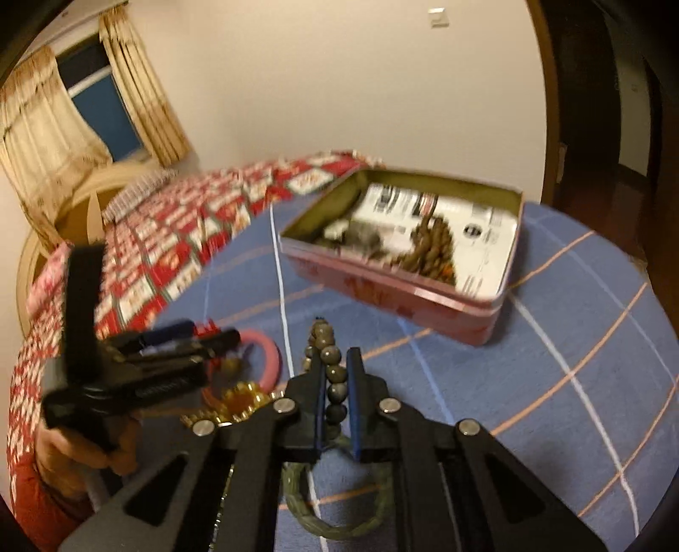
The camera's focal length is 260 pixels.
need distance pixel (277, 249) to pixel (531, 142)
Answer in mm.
Close to 1246 mm.

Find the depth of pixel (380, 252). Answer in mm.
About 248 mm from the camera.

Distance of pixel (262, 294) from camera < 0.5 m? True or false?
true

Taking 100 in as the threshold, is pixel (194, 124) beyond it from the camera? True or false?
false

